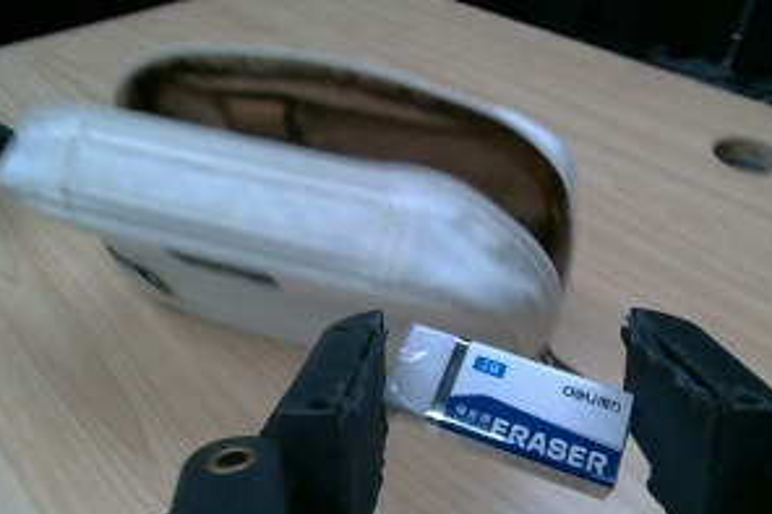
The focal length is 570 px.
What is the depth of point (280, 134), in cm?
23.9
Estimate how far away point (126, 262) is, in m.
0.243
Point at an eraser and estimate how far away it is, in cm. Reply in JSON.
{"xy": [528, 413], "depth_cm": 8.3}
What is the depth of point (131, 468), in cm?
22.0
